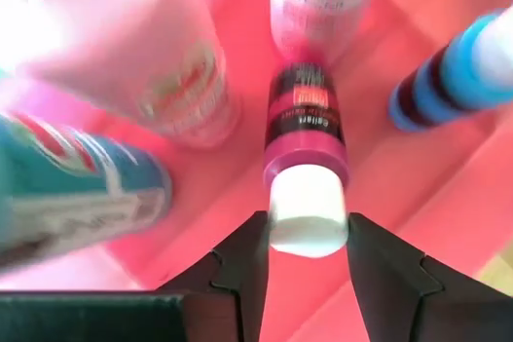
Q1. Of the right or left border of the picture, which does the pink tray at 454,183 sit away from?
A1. left

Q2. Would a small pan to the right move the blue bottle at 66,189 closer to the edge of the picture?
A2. yes

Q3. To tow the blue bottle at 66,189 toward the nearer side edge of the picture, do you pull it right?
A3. no

